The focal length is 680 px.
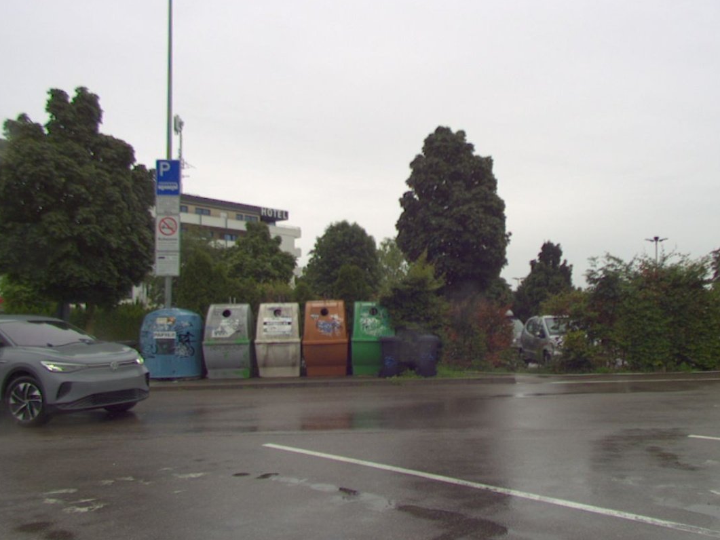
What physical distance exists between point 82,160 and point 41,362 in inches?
392

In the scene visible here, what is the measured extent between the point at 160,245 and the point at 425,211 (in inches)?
288

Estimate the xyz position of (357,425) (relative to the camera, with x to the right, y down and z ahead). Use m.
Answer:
(-0.03, 3.38, 15.09)

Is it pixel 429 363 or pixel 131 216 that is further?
pixel 131 216

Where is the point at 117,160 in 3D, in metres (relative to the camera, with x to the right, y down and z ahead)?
(-6.63, -2.89, 19.27)

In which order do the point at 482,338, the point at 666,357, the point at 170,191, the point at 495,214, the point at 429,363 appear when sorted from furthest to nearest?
the point at 482,338 → the point at 495,214 → the point at 170,191 → the point at 666,357 → the point at 429,363

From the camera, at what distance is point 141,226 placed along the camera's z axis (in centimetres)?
1987

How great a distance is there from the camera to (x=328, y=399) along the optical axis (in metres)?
12.5

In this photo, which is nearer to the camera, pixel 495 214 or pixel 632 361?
pixel 632 361

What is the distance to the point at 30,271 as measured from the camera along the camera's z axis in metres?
17.9

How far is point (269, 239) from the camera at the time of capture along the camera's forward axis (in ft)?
110

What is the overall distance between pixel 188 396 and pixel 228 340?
1.71 meters

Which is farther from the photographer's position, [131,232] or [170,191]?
[131,232]

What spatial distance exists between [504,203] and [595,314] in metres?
4.76

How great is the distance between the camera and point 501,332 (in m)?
20.0

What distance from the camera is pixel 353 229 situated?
2429 inches

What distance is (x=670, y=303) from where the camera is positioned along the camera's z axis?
53.2ft

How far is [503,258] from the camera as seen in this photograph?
19.3 meters

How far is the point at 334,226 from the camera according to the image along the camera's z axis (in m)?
63.4

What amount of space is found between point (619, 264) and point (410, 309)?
6183 millimetres

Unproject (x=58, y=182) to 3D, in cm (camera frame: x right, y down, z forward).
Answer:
(-740, -207, 1742)

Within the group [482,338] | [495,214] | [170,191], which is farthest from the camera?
[482,338]

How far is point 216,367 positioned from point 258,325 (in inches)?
51.0
